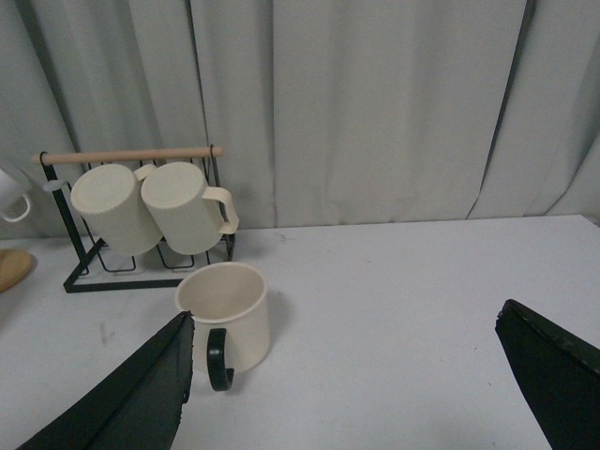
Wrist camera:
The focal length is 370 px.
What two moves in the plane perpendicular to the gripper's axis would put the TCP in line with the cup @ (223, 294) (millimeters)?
Left 100 mm / down 217 mm.
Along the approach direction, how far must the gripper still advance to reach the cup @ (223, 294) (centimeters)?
Around 26.6 cm.
